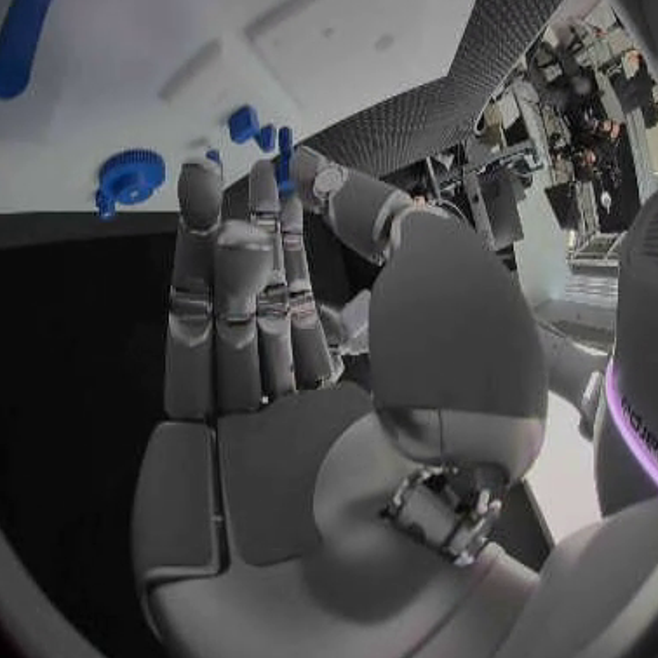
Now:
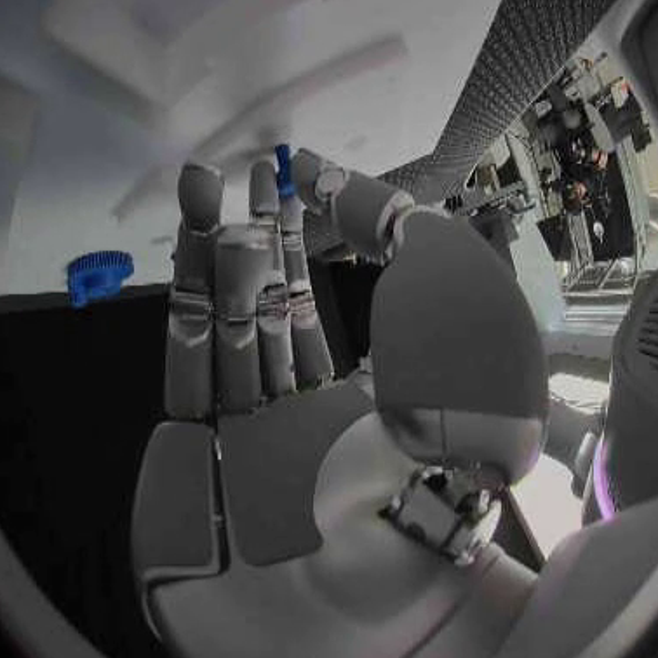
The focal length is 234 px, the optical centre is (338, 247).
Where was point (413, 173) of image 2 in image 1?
[427, 102]
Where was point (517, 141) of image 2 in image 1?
[527, 105]
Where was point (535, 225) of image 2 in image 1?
[542, 190]
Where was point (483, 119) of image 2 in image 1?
[493, 45]
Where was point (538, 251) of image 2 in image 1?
[545, 217]
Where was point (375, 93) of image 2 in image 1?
out of view
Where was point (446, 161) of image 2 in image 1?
[459, 90]
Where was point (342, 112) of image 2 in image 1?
[376, 4]
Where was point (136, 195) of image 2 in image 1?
[185, 69]
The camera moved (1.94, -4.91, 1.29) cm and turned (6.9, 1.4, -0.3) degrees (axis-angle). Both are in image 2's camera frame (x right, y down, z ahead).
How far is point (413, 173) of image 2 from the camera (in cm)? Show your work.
In image 1: (427, 102)
Lens distortion: too large to triangulate
Depth ≈ 28.9 cm
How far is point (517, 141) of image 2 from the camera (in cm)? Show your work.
In image 1: (527, 105)
Lens distortion: too large to triangulate
Depth ≈ 204.4 cm
